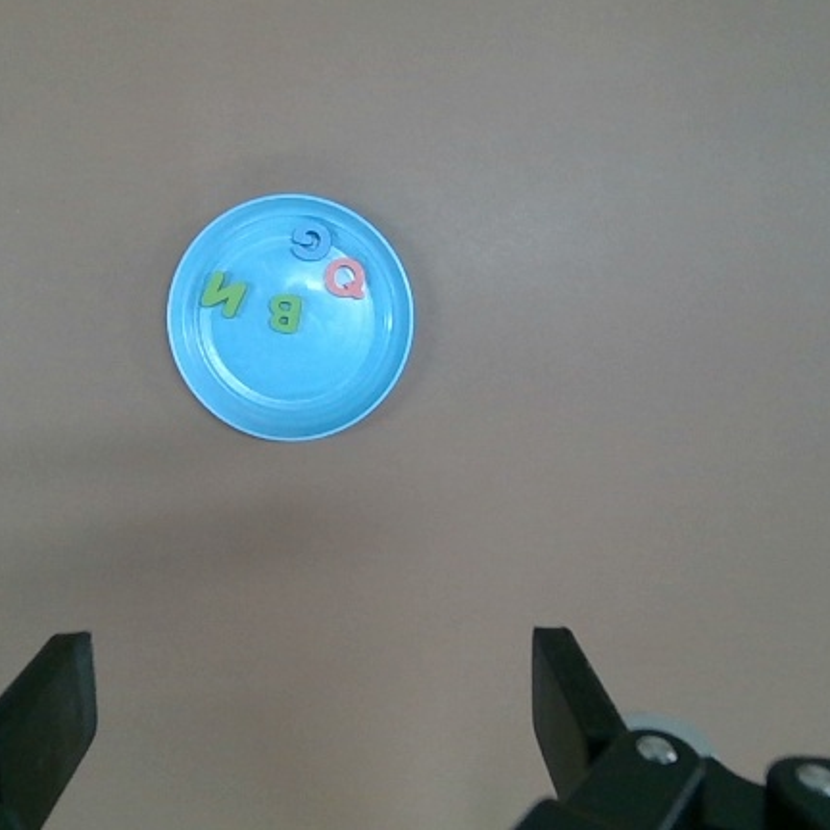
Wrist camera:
Find the true width of the blue plate. Tell me briefly.
roughly 197 mm
Find the distance between the blue plate and the camera. Tell me briefly.
Looks like 617 mm.
